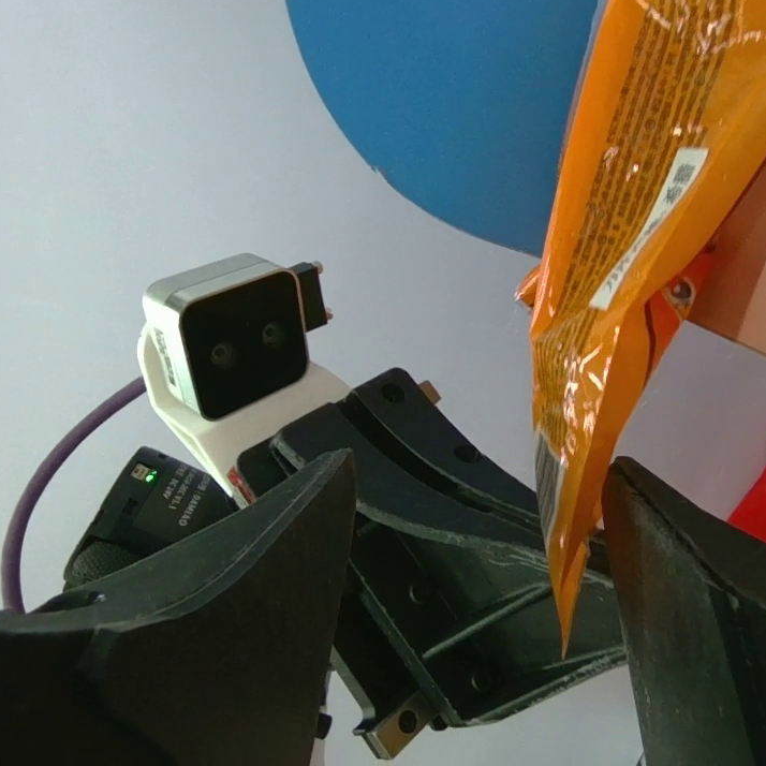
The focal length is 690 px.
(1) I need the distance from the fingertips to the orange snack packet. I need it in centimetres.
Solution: about 8.6 centimeters
